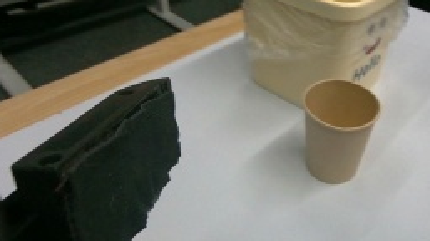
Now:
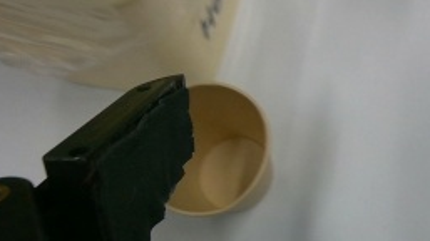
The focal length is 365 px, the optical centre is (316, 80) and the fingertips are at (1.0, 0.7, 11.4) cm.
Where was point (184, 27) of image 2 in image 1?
[350, 62]
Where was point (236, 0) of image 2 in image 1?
[374, 81]
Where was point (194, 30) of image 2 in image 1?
[352, 69]
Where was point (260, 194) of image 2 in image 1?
[343, 179]
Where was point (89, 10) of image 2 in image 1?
[323, 20]
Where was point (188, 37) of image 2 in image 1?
[348, 68]
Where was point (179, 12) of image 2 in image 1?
[354, 50]
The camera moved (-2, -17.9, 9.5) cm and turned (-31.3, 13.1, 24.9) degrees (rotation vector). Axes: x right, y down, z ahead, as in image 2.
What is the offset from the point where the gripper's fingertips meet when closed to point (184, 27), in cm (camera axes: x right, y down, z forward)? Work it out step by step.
Match in image 1: (350, 62)
Lens distortion: small
With the camera's turn undone = (350, 62) rotated by (31.3, -13.1, -24.9) degrees = (201, -158)
Disparity in y = -158 - 27 = -185 px
Pixels from centre = -158 - 80 = -238 px
Depth = (focal length · move down - pixels from centre · move ahead) / disparity = (365 · (-17.9) - (-238) · 9.5) / (-185) = (-6533.5 - (-2261)) / (-185) = -4272.5 / (-185) = 23.1 cm
Right of the camera = (x - centre x) · depth / focal length = (184 - 316) · 23.1 / 365 = -8.4 cm
Down from the camera = (y - centre y) · depth / focal length = (27 - 80) · 23.1 / 365 = -3.4 cm
Offset = (right, down, depth) - fingertips = (-8.4, -3.4, 23.1) - (1.0, 0.7, 11.4) = (-9.4, -4.1, 11.7) cm
Between the fingers? no
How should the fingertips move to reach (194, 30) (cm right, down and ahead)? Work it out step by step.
Match in image 1: (352, 69)
Lens distortion: small
With the camera's turn undone = (352, 69) rotated by (31.3, -13.1, -24.9) degrees = (208, -150)
Disparity in y = -150 - 30 = -180 px
Pixels from centre = -150 - 80 = -230 px
Depth = (focal length · move down - pixels from centre · move ahead) / disparity = (365 · (-17.9) - (-230) · 9.5) / (-180) = (-6533.5 - (-2185)) / (-180) = -4348.5 / (-180) = 24.2 cm
Right of the camera = (x - centre x) · depth / focal length = (194 - 316) · 24.2 / 365 = -8.1 cm
Down from the camera = (y - centre y) · depth / focal length = (30 - 80) · 24.2 / 365 = -3.3 cm
Offset = (right, down, depth) - fingertips = (-8.1, -3.3, 24.2) - (1.0, 0.7, 11.4) = (-9.1, -4.0, 12.8) cm
Between the fingers? no
